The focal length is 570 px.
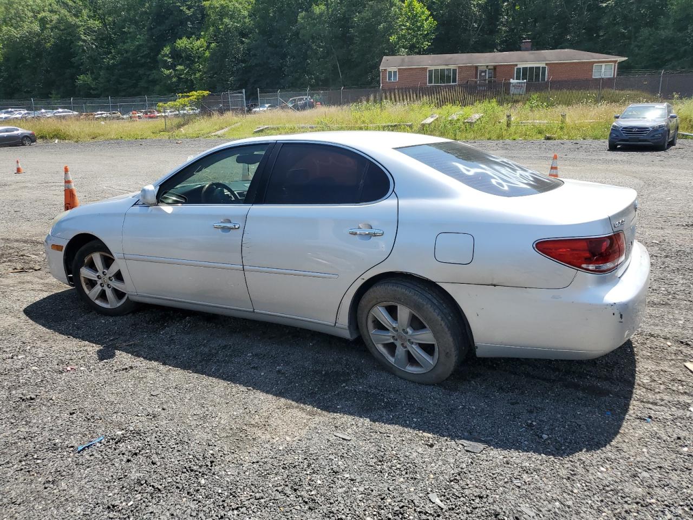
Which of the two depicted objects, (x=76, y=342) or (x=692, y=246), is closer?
(x=76, y=342)

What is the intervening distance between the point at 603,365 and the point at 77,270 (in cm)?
451

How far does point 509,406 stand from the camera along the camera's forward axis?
11.4 feet

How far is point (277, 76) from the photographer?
77.2m

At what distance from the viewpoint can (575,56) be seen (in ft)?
174

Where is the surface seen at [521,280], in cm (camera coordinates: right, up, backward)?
(101, -12, -326)

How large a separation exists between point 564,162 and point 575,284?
1370 cm

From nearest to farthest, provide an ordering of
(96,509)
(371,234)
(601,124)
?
1. (96,509)
2. (371,234)
3. (601,124)

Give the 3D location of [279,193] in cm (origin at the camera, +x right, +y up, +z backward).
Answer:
(-50, 49, -422)

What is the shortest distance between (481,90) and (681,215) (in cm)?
2672

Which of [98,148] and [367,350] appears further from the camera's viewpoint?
[98,148]

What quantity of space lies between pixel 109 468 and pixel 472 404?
211 cm

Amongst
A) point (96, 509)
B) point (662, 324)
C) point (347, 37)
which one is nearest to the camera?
point (96, 509)

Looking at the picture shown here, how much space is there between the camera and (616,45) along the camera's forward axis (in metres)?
63.5

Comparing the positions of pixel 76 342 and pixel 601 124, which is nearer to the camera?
pixel 76 342

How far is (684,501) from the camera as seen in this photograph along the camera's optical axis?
2602mm

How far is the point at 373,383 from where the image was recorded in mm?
3805

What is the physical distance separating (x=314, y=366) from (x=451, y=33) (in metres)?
78.3

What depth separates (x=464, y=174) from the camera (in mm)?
3857

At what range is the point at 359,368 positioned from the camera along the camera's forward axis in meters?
4.04

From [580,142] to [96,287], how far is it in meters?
19.6

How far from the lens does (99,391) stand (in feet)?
12.6

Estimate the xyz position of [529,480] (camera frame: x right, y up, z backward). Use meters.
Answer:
(0.90, -1.08, -2.79)
